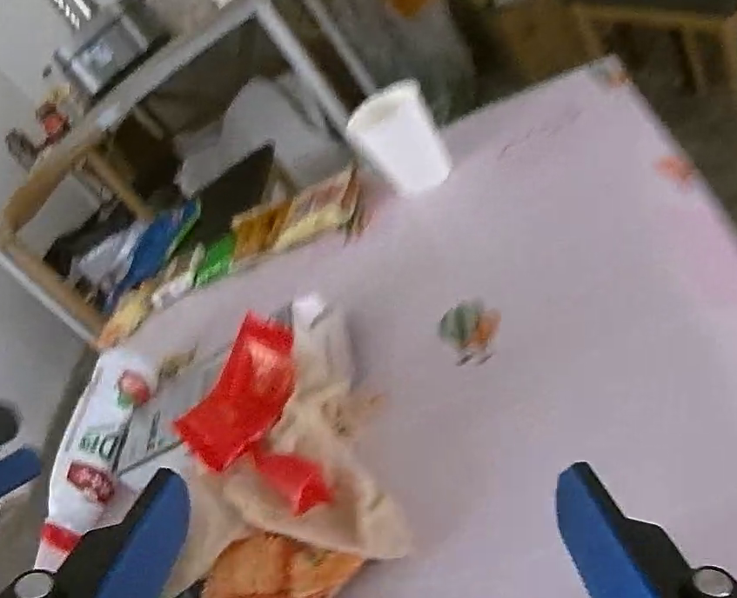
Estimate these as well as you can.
### Depth order question: does point (30, 21) come after point (421, 57) going away from the camera? Write 1 for yes and 0 for no.
1

### Camera distance of point (391, 122), in inches? Just the number.
16.3

### What's the camera depth reading for point (708, 7), in inches? Just the number.
22.9

### Camera-wise, point (7, 472) or point (675, 455), which is closer?
point (675, 455)

### If I'm looking through this camera, how far away is point (374, 46), in inches? Just the number.
58.5

### Calculate the distance from point (675, 455) to point (421, 57). Answer in inches. Just the number.
62.7

### How far is point (7, 472) away from point (374, 46), in inches? Just the number.
60.5

### Estimate the real-world distance between point (708, 7) and point (30, 21). Answer in inches. Just the number.
105.8

